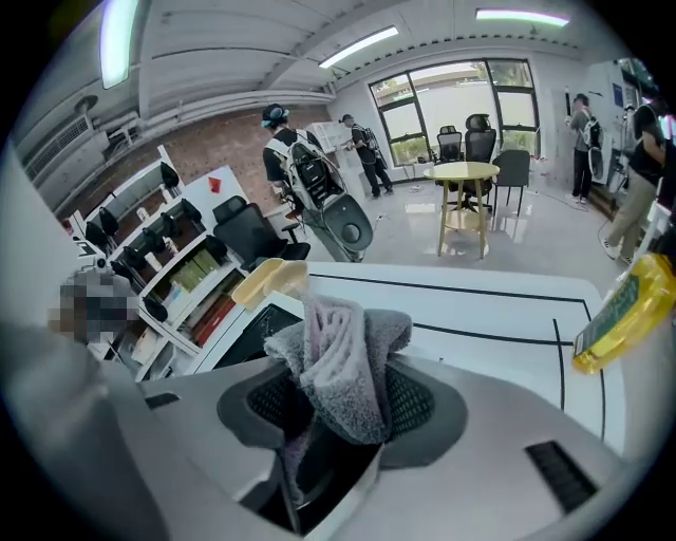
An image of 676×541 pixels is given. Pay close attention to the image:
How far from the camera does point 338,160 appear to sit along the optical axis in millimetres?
3486

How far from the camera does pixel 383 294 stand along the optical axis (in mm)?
282

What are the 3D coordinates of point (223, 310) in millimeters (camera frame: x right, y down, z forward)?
(-1389, 431, 1611)

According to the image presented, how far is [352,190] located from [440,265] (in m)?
2.544

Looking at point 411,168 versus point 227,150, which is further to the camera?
point 411,168

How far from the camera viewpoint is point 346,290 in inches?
12.85

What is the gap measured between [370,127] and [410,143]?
3.523 ft

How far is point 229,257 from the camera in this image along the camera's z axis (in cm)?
150.8

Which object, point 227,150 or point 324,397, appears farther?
point 227,150

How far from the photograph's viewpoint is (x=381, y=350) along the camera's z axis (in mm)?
77

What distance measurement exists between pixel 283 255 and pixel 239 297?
121.4 centimetres

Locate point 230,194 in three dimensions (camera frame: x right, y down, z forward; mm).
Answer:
(-1228, -877, 1464)

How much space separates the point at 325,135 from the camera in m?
2.831

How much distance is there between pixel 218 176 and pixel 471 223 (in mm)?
2596

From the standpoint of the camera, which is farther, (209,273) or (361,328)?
(209,273)

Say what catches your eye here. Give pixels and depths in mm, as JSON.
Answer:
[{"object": "cloth", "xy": [340, 358], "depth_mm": 71}, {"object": "stove", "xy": [250, 331], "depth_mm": 207}]

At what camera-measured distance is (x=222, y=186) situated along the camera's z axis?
4.509 ft

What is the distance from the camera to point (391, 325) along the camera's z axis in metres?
0.090
